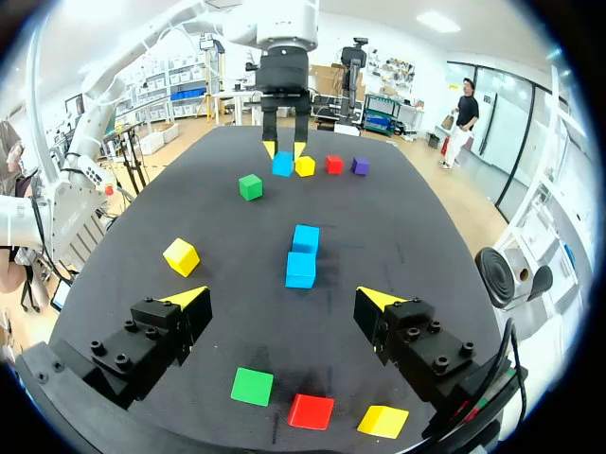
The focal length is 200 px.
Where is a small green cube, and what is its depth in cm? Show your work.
Pixel: (251, 184)
Opposite edges: (249, 175), (252, 199)
Size in pixels = sqrt((252 - 249)^2 + (199 - 175)^2) = 24 px
Actual size: about 4.1 cm
Distance from the camera = focal length * actual size / size in pixels = 200 * 4.1 / 24 = 34.2 cm
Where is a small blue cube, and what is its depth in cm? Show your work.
Pixel: (299, 264)
Opposite edges: (299, 287), (302, 252)
Size in pixels = sqrt((302 - 299)^2 + (287 - 252)^2) = 35 px
Actual size: about 4.0 cm
Distance from the camera = focal length * actual size / size in pixels = 200 * 4.0 / 35 = 22.9 cm
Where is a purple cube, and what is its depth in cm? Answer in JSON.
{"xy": [361, 165], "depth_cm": 42.0}
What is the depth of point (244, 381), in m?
0.116
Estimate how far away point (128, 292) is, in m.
0.183
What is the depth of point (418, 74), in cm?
290.9
